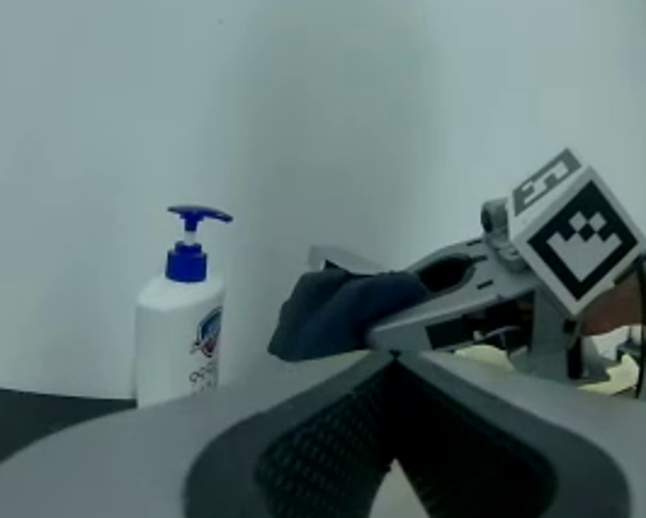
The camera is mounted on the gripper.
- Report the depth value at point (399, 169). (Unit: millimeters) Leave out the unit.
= 426
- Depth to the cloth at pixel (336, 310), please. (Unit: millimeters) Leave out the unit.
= 249
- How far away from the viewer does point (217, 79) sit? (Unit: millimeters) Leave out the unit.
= 328
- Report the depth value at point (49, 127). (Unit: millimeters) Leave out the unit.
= 287
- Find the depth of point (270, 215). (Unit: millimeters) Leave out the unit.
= 384
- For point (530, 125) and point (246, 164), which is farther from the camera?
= point (530, 125)
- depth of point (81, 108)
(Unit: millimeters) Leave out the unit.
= 293
